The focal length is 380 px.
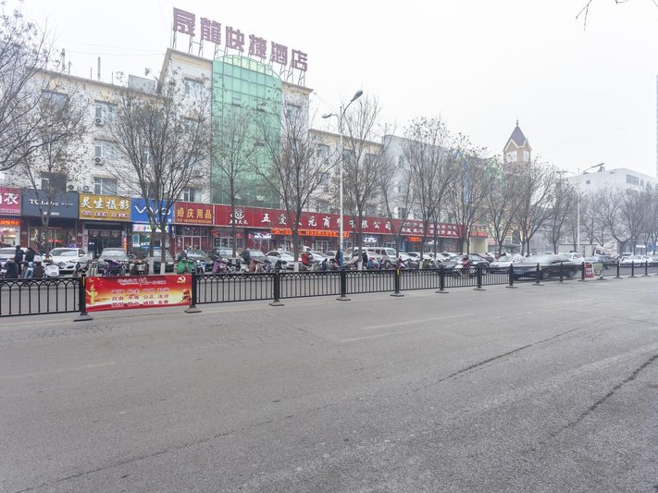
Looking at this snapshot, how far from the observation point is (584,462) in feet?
9.62

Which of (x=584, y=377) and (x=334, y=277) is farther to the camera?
(x=334, y=277)

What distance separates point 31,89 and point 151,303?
17.3 meters

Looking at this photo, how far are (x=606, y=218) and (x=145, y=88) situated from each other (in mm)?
52639

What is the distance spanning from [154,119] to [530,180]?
28079 millimetres

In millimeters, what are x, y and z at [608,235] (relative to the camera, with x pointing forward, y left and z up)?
(56754, -41582, 1671)

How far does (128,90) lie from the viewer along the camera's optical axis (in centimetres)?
1814

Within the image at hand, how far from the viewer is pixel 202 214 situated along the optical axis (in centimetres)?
3116

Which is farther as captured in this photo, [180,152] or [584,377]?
[180,152]

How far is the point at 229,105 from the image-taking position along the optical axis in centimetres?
3388

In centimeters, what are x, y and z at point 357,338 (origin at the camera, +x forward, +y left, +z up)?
(699, -53, -171)

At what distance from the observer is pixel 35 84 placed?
17337mm

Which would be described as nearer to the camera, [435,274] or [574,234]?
[435,274]

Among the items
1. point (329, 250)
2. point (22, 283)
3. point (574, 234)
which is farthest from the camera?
point (574, 234)

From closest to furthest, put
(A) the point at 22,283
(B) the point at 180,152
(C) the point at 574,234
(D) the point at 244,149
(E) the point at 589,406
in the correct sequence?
1. (E) the point at 589,406
2. (A) the point at 22,283
3. (B) the point at 180,152
4. (D) the point at 244,149
5. (C) the point at 574,234

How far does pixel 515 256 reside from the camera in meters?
31.0

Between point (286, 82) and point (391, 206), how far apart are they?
16960 millimetres

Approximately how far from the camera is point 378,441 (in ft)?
10.5

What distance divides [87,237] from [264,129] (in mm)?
16741

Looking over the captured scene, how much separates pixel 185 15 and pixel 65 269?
25.2m

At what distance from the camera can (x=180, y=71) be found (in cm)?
3322

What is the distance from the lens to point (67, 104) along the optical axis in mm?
15037

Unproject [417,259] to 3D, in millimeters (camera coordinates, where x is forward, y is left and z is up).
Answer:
(33384, -7829, -1134)
